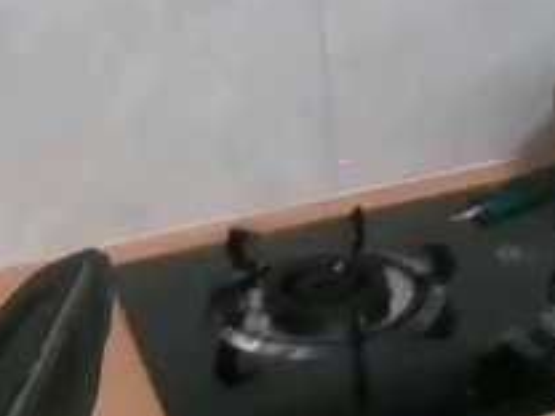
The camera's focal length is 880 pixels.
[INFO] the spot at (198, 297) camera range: 81.6 centimeters
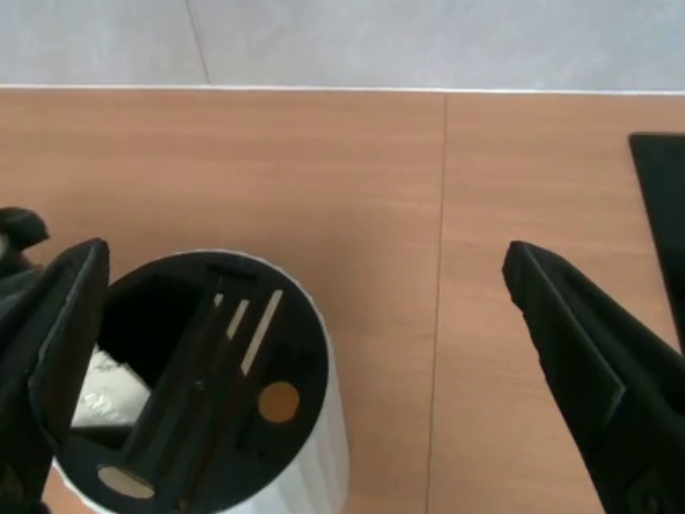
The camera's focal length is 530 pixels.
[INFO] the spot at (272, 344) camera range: 26.6 centimeters
